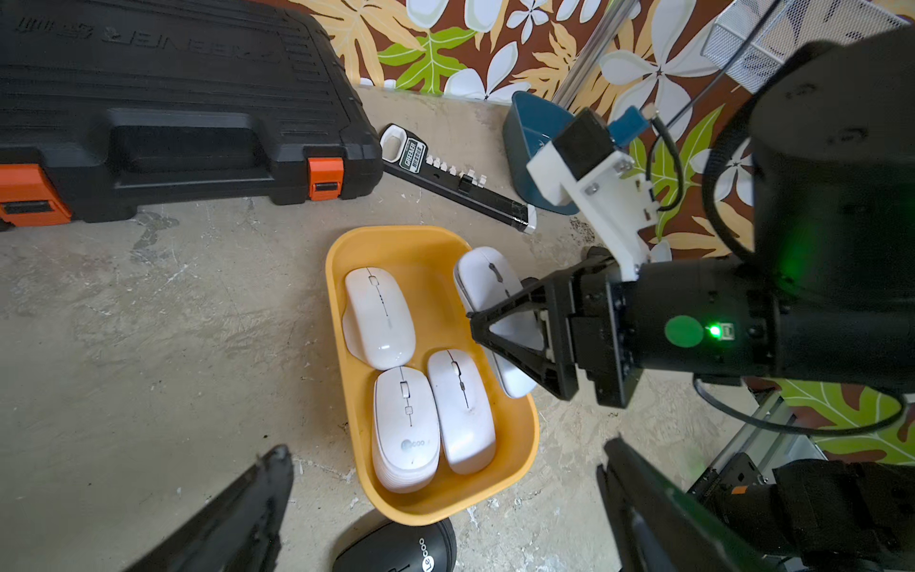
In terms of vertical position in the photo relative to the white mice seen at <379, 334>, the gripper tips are further down.
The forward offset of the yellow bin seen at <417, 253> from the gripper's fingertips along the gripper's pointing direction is 0.29 m.
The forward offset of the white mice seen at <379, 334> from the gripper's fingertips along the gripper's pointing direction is 0.19 m.
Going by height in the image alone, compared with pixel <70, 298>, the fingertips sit lower.
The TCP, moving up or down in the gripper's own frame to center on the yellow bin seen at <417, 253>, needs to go 0.06 m down.
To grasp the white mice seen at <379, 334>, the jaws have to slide left.
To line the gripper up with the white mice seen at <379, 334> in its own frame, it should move 0.07 m left and 0.10 m down.
